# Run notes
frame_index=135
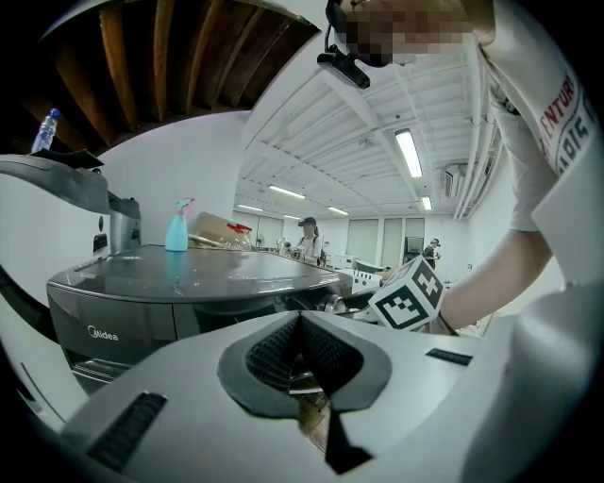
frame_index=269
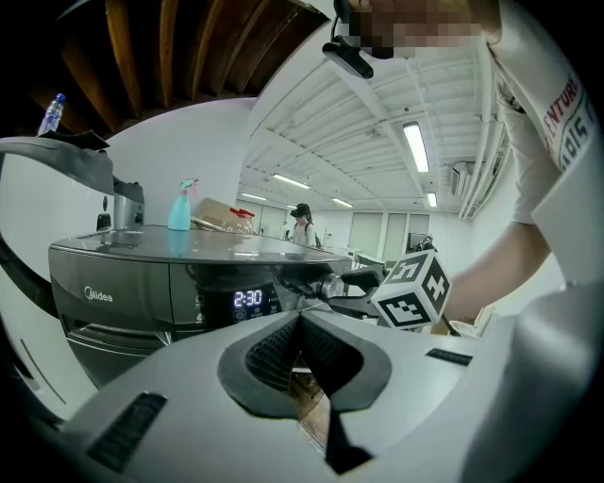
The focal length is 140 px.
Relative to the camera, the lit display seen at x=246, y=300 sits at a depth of 0.19 m.
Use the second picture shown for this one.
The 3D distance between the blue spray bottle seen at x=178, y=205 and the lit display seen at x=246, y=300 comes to 0.47 m.
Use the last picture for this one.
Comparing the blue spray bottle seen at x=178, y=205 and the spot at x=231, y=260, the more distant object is the blue spray bottle seen at x=178, y=205.
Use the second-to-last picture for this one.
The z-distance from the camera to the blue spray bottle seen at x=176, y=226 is 0.41 m.
